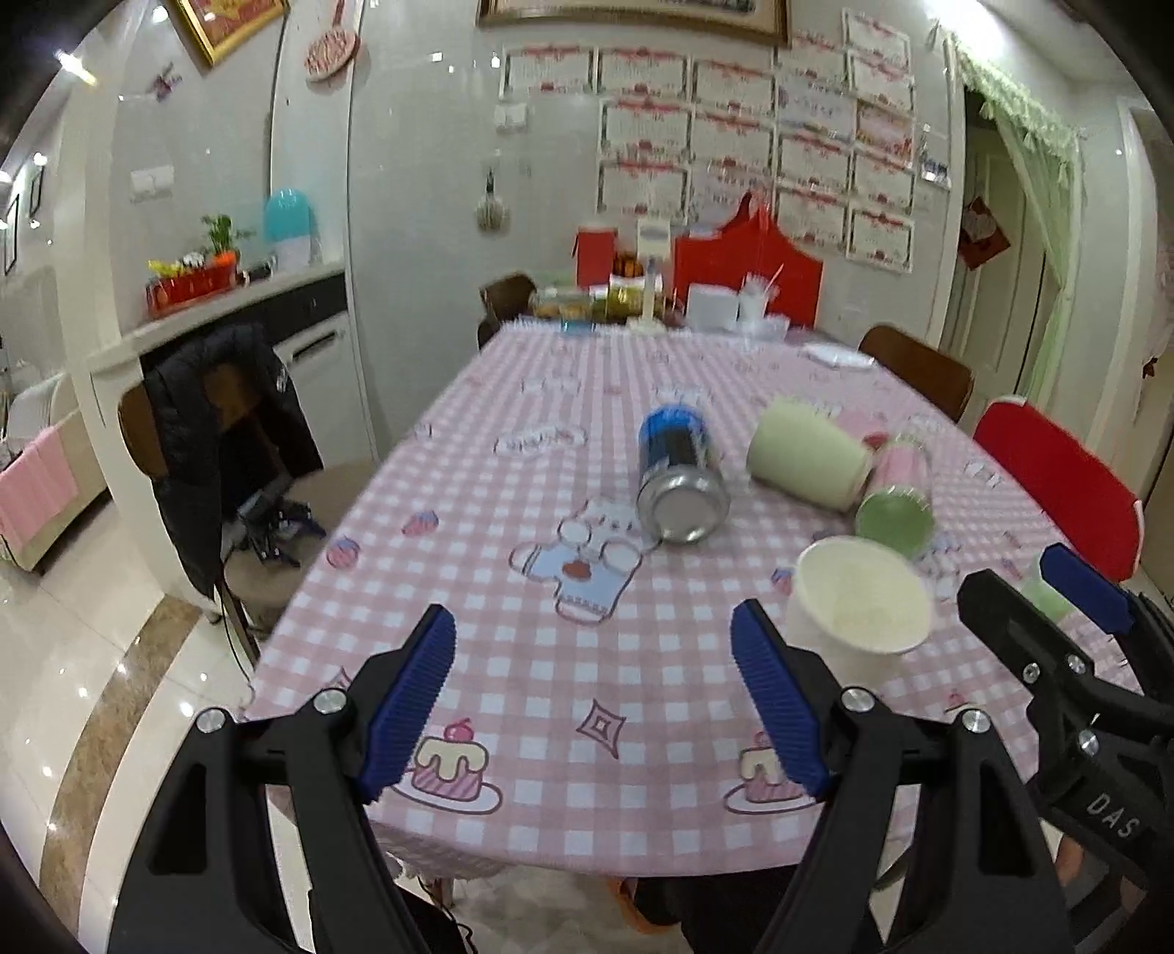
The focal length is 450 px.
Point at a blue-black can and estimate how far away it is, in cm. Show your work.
Location: (682, 501)
Edge pixels: (640, 473), (720, 473)
Size in pixels = 720 − 640 = 80 px
True size ≈ 5.6 cm
Depth = focal length × true size / size in pixels = 450 × 5.6 / 80 = 31.5 cm
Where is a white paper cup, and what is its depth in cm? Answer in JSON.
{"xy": [858, 607], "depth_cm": 20.2}
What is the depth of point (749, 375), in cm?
69.9
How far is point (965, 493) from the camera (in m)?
0.421
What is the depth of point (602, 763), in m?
0.192
